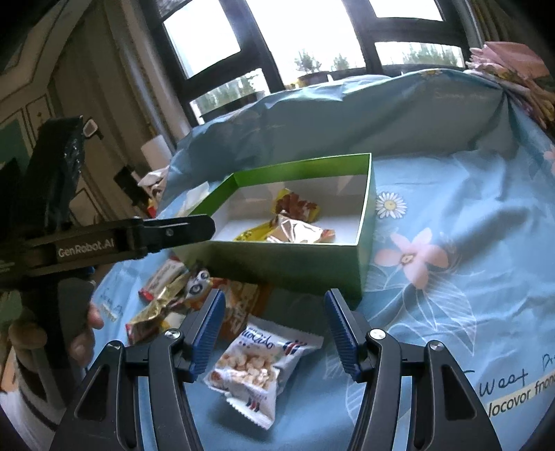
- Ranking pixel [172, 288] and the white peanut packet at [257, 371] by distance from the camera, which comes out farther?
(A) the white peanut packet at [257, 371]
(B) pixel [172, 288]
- B
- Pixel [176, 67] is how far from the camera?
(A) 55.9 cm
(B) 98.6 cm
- B
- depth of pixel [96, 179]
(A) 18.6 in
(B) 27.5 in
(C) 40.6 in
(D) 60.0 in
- D
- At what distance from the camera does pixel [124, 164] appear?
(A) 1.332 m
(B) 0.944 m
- A
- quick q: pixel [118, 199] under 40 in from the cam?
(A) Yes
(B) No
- B
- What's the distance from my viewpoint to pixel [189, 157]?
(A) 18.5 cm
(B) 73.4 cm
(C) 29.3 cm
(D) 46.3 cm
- B
